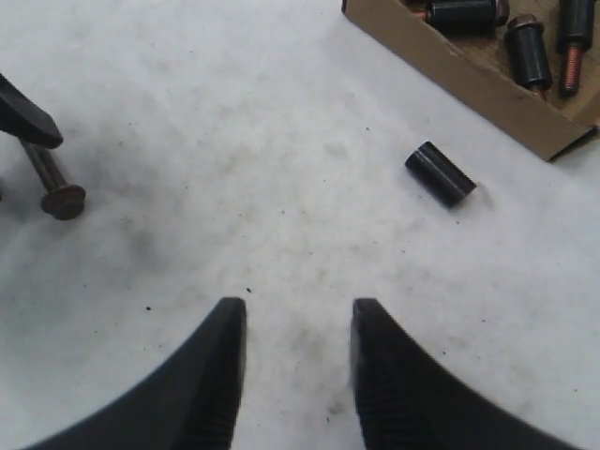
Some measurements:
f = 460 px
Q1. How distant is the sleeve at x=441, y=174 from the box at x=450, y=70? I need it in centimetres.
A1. It's about 6 cm.

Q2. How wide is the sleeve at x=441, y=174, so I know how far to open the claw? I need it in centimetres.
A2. Around 2 cm, I'd say.

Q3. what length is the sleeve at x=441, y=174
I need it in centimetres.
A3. About 3 cm.

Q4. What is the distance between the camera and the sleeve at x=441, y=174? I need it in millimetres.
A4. Approximately 231 mm.

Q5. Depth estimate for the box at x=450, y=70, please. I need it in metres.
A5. The depth is 0.24 m.

